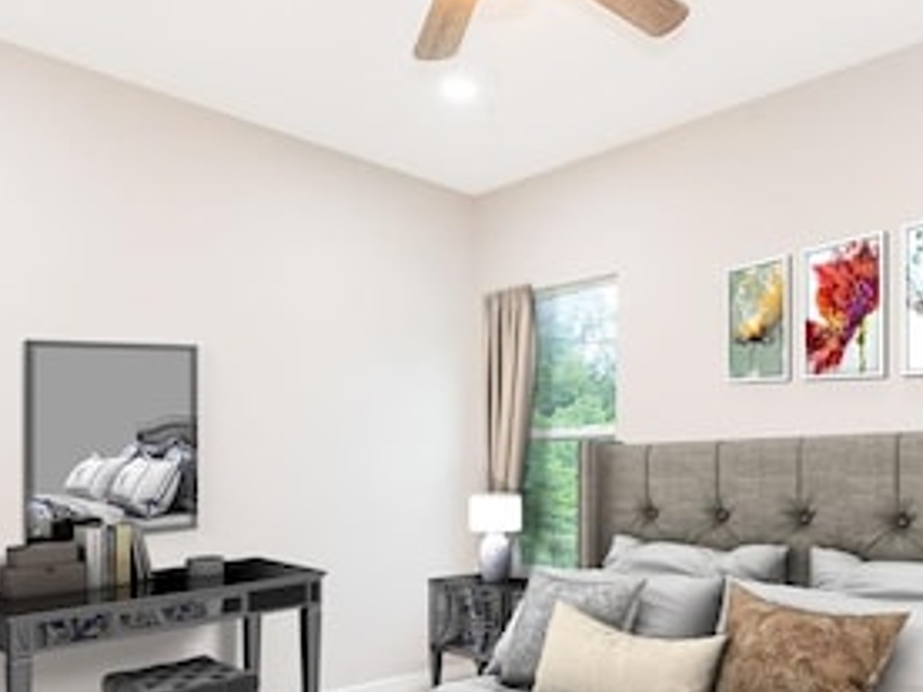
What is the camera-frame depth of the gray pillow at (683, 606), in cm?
254.5
